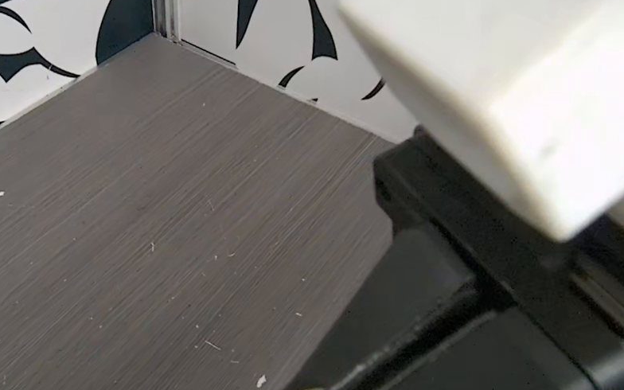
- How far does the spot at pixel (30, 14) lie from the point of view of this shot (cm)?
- ~70.2 centimeters
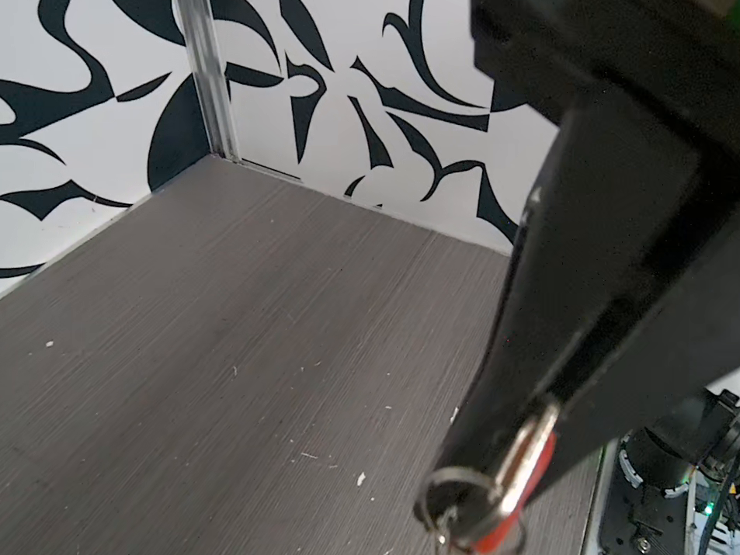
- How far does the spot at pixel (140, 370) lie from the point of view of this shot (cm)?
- ~59.8 centimeters
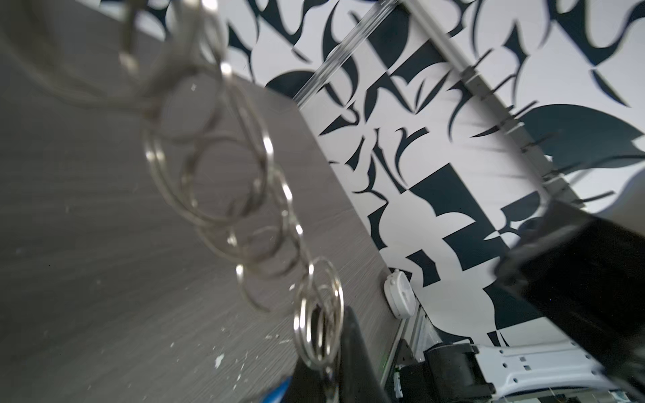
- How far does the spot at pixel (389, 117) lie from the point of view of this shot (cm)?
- ~71.0 centimeters
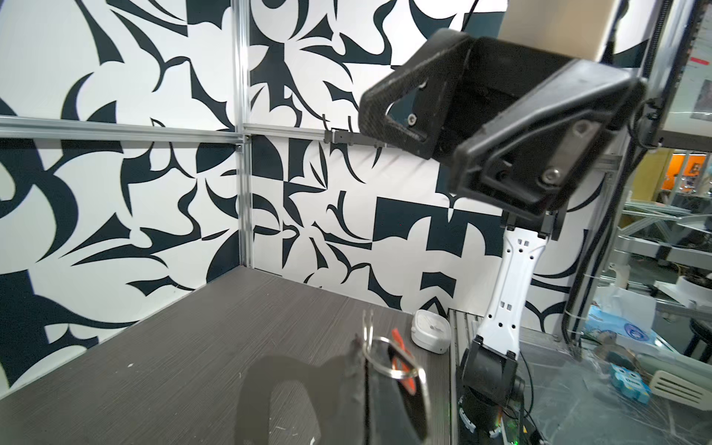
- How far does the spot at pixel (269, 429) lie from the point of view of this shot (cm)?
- ~39.8 centimeters
